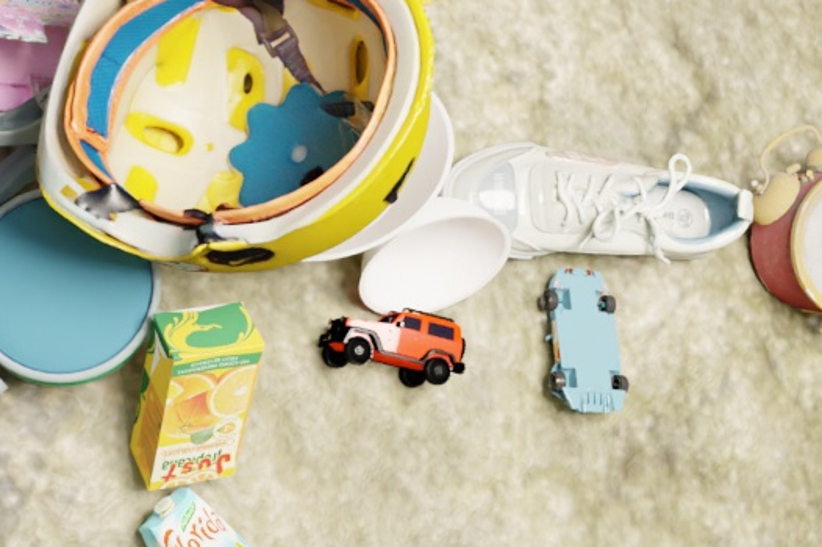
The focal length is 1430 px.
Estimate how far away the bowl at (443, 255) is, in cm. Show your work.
Opposite edges: (373, 311), (490, 215)
Physical size ~ 10.5 cm
Size in pixels = sqrt((490 - 373)**2 + (311 - 215)**2) = 151 px
Depth = focal length * physical size / size in pixels = 1430 * 10.5 / 151 = 99.4 cm
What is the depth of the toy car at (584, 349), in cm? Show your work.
Opposite edges: (576, 268), (588, 413)
Physical size ~ 10.7 cm
Size in pixels = sqrt((588 - 576)**2 + (413 - 268)**2) = 145 px
Depth = focal length * physical size / size in pixels = 1430 * 10.7 / 145 = 105.5 cm
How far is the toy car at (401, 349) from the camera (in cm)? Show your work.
Opposite edges: (318, 348), (465, 348)
Physical size ~ 10.1 cm
Size in pixels = 465 - 318 = 147 px
Depth = focal length * physical size / size in pixels = 1430 * 10.1 / 147 = 98.3 cm
